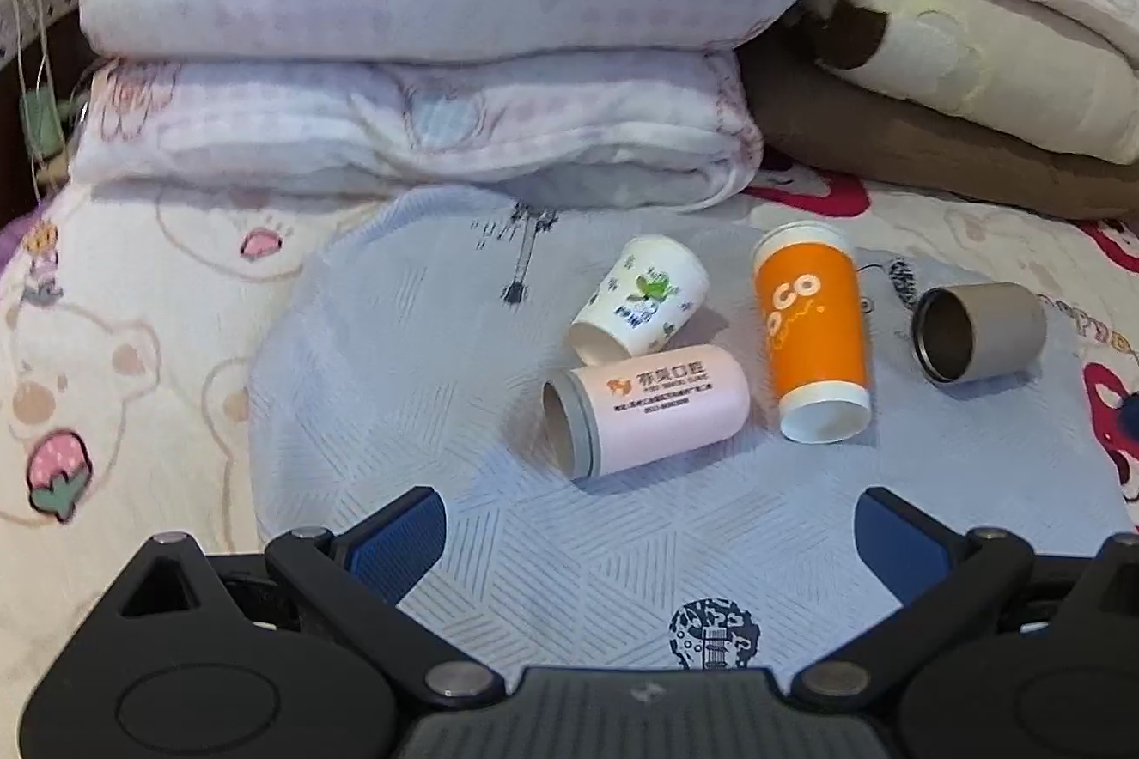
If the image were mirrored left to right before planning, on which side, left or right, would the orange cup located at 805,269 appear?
Left.
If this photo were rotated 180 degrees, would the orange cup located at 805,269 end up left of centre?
Yes.
